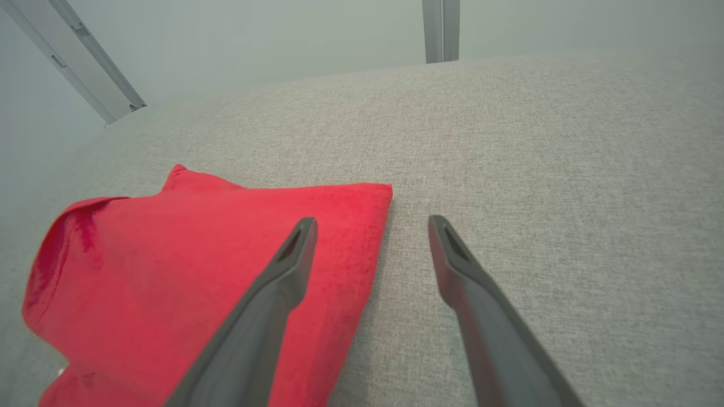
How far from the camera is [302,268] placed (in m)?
0.085

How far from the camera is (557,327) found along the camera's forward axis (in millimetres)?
125

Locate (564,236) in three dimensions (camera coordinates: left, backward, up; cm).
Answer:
(-11.3, -15.0, -1.9)

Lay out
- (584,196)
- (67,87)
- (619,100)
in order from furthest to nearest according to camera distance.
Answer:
1. (67,87)
2. (619,100)
3. (584,196)

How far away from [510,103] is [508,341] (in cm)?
23.4

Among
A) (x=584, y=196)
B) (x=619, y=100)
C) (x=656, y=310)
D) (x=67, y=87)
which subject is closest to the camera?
(x=656, y=310)

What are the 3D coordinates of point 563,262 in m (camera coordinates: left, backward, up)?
(-0.106, -0.142, -0.032)

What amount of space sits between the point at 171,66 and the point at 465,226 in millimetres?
942

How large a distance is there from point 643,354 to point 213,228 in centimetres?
21.9

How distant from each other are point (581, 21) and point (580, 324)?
604 mm

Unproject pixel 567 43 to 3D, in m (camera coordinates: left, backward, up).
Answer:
(-0.396, -0.512, 0.304)

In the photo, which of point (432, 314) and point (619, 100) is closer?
point (432, 314)

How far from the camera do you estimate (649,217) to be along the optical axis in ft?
0.481

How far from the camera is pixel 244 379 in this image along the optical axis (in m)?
0.055

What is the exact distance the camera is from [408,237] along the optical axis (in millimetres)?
172

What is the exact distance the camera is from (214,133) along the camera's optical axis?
0.326 metres

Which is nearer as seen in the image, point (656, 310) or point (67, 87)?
point (656, 310)

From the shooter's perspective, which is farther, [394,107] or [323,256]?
[394,107]

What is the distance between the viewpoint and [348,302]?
12.9 cm

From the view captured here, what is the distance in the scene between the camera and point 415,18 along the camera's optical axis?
55.4 cm

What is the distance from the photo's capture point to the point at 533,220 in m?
0.160

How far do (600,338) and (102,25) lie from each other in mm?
1155

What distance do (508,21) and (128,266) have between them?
2.210ft
